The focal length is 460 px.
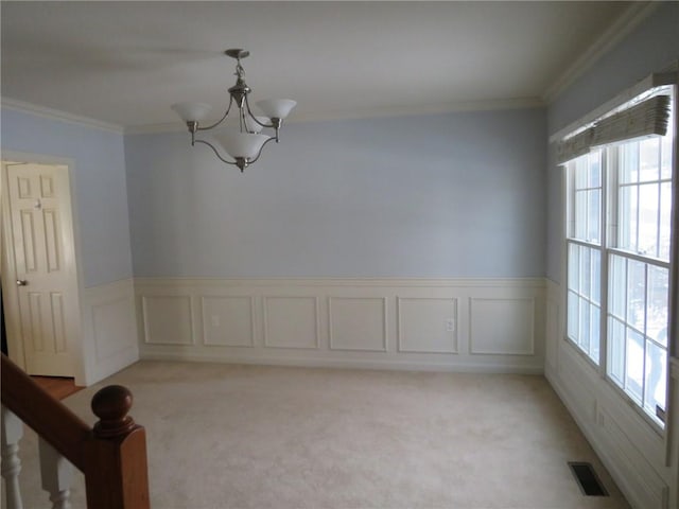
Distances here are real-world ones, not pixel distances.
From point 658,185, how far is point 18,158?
429 centimetres

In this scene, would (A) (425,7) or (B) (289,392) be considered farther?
(B) (289,392)

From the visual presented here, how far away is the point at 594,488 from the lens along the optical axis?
249 centimetres

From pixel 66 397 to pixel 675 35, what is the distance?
191 inches

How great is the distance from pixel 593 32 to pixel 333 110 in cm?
231

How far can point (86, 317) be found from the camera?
4305 mm

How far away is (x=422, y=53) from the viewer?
2.73 metres

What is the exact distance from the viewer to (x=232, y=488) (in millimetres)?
2588

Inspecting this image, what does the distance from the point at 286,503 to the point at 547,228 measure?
3098 millimetres

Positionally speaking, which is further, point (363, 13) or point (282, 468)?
point (282, 468)

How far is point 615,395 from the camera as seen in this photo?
2.55 m

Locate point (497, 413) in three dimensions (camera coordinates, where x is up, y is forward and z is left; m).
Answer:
(-1.20, 3.45, -1.19)

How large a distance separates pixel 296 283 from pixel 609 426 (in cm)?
289

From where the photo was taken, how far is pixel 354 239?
445 centimetres

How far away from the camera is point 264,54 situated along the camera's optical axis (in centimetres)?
269

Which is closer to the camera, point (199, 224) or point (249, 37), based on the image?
point (249, 37)

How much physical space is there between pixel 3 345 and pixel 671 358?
5613 mm

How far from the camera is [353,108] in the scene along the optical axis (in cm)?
422

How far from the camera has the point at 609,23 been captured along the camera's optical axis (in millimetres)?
2340

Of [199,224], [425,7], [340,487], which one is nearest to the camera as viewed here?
[425,7]

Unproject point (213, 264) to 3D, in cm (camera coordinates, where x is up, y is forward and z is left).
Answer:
(-10, 476, 131)

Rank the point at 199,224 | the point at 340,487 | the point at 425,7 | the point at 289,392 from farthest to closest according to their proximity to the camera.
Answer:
the point at 199,224 → the point at 289,392 → the point at 340,487 → the point at 425,7

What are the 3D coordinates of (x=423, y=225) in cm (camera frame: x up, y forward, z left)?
(28, 431, -80)
